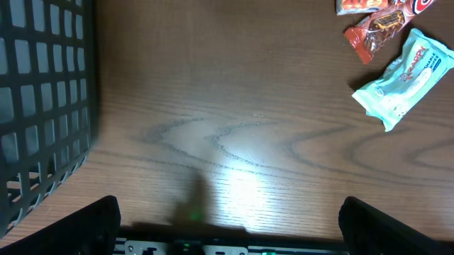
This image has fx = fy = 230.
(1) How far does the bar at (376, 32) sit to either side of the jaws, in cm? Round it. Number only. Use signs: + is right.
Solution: +19
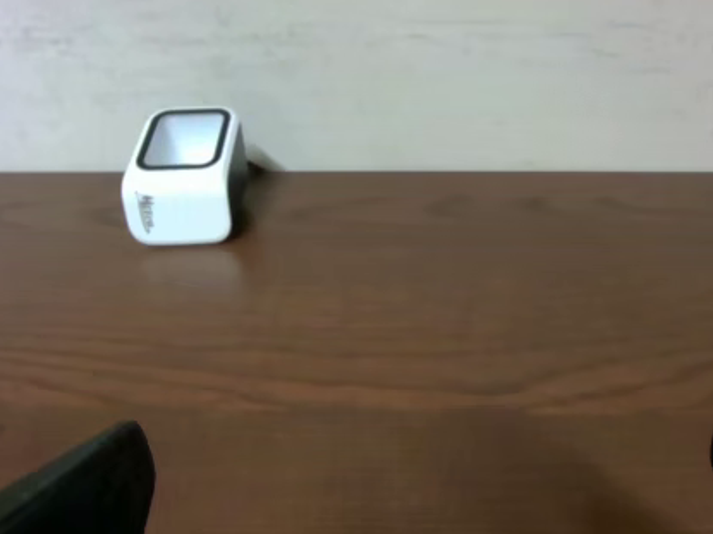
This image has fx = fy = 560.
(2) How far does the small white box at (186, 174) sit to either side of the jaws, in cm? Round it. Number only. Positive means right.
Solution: -19
